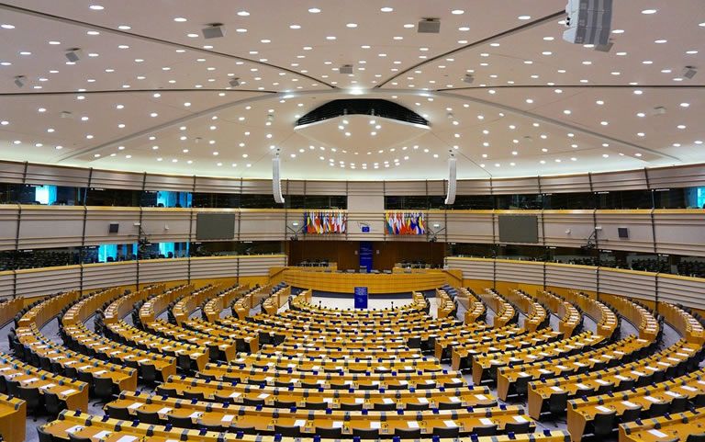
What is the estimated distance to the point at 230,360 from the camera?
43.7ft

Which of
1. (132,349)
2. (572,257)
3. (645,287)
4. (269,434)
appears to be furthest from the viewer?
(572,257)

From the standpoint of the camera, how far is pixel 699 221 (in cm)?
2111

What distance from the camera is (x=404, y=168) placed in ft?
100

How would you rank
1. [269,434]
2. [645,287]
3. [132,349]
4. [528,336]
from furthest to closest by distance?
[645,287] → [528,336] → [132,349] → [269,434]

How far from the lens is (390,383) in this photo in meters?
10.4

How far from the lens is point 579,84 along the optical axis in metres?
12.7

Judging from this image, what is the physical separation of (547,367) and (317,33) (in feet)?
34.0

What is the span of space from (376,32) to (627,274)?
21.4 metres

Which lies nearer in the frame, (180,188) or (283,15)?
(283,15)

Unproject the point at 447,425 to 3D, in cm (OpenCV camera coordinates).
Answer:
(169, 362, 780)

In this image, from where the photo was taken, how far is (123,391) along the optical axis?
9492 millimetres

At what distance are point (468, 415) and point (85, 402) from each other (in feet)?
26.4

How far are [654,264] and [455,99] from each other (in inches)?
628

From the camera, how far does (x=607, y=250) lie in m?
26.1

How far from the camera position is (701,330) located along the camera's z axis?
15430mm

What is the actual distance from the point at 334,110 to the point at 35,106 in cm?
1074

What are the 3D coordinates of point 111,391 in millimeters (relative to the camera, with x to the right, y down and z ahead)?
(-5648, 3981, 10312)

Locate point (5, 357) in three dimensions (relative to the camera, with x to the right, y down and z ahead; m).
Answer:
(-9.08, 3.57, 11.49)

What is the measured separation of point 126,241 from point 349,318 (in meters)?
16.1

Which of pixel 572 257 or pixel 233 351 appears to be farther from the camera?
pixel 572 257

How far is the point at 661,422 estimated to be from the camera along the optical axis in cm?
798

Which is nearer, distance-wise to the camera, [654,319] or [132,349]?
[132,349]
